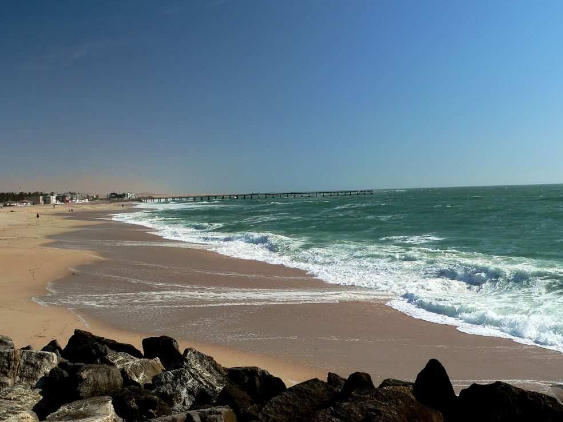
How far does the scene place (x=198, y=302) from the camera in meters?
9.37

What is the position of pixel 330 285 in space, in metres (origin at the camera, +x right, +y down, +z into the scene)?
(1.31, 2.00, 11.20)

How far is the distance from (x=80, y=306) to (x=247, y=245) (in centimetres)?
1150

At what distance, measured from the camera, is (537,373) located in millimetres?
5619

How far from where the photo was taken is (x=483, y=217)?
1200 inches

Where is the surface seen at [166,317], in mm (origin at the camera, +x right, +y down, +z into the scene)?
(-2255, 2100, 8256)

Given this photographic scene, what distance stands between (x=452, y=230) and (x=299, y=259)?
11.7 metres

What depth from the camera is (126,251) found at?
693 inches

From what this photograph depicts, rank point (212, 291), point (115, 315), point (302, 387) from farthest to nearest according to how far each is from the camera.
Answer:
point (212, 291)
point (115, 315)
point (302, 387)

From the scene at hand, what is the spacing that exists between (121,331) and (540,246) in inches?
630

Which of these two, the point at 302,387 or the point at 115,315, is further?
the point at 115,315

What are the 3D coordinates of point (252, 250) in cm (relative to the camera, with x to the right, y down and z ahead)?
(-129, 175, 1838)

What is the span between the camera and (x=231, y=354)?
6380 mm

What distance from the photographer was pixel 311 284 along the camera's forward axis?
11333mm

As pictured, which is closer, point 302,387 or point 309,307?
point 302,387

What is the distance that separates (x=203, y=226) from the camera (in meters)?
30.3

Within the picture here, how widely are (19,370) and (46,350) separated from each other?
0.90 m

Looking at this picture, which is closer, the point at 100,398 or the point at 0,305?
the point at 100,398

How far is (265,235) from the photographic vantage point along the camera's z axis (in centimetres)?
2203

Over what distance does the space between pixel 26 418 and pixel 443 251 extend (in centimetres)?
1432

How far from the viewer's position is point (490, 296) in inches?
381

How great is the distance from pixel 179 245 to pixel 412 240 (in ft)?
35.9

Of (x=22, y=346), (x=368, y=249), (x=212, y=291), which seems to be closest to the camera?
(x=22, y=346)
